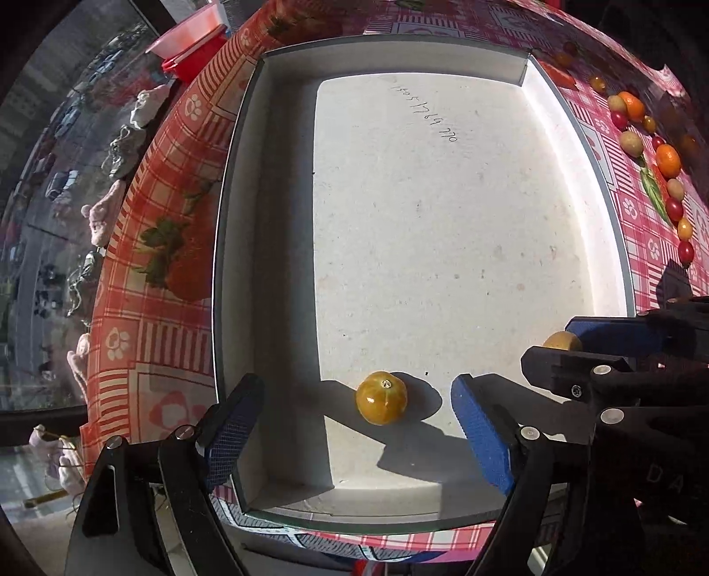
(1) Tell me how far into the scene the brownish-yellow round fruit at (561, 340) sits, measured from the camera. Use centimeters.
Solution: 10.7 cm
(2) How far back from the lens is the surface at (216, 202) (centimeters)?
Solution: 15.0 cm
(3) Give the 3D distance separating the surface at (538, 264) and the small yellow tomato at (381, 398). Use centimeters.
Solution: 11.2 cm
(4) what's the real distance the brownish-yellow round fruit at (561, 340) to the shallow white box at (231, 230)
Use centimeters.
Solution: 17.4 cm
